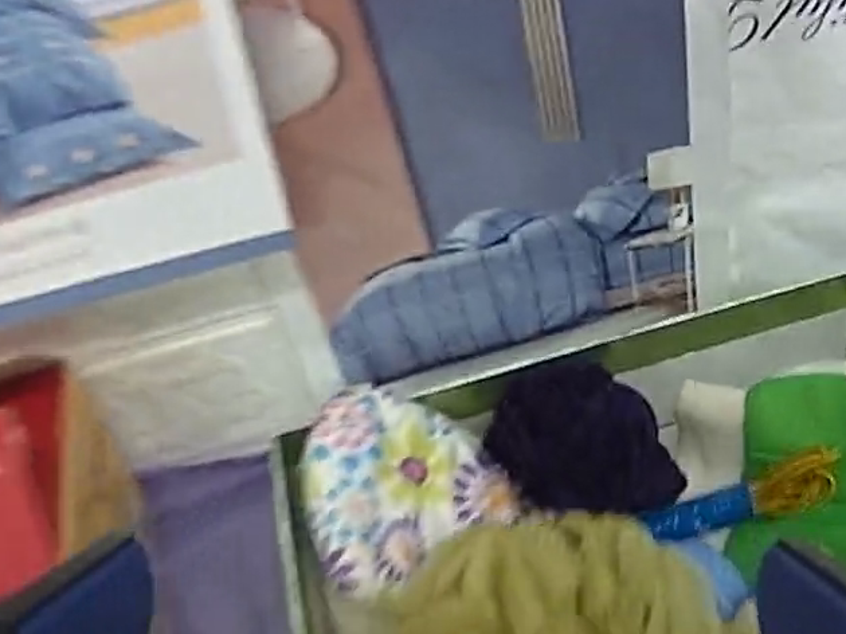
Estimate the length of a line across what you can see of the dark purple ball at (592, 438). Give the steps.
Real size ≈ 6.5 cm
Edge pixels: (506, 479), (652, 410)
Apparent size = √((652 − 506)² + (479 − 410)²) = 161 px
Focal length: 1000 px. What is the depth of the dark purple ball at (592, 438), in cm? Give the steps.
Depth = focal length × real size ÷ apparent size = 1000 × 6.5 ÷ 161 = 40.4 cm
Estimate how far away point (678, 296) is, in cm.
47.1
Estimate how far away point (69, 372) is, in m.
0.413
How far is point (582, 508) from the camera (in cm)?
39.5
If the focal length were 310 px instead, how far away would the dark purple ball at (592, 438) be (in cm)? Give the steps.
Depth = focal length × real size ÷ apparent size = 310 × 6.5 ÷ 161 = 12.5 cm
